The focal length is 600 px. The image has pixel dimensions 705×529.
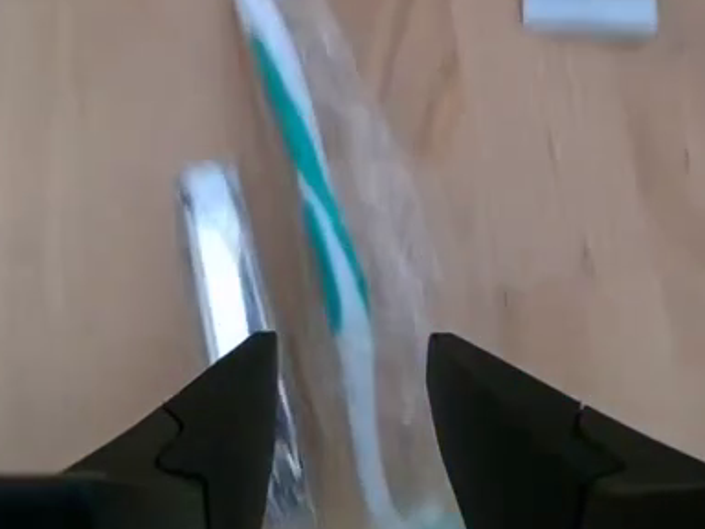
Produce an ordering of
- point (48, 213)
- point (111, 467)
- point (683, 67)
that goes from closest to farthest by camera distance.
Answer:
point (111, 467)
point (48, 213)
point (683, 67)

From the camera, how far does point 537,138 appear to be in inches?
6.37

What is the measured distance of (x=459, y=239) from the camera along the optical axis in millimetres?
151

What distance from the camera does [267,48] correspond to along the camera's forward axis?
14.4 cm

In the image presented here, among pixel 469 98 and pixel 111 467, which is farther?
pixel 469 98

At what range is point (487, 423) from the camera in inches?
3.22

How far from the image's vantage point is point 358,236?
145 millimetres

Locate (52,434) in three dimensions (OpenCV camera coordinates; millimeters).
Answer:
(-64, 36, 121)

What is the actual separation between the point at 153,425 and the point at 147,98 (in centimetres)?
9.5

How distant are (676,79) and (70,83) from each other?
0.16 metres

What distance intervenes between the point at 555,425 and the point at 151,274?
93 mm

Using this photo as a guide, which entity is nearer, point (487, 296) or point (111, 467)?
point (111, 467)

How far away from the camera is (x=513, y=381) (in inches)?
3.36

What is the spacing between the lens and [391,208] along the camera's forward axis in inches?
5.84

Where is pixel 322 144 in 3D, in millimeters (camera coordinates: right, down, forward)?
(-8, -30, 147)

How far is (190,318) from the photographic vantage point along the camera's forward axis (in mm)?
132

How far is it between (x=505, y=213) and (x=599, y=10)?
0.213 feet

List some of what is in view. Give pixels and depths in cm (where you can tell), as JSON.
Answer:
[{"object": "clear-wrapped green-and-white toothbrush", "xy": [313, 217]}, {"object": "small silvery tube", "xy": [228, 294], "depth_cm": 13.1}]
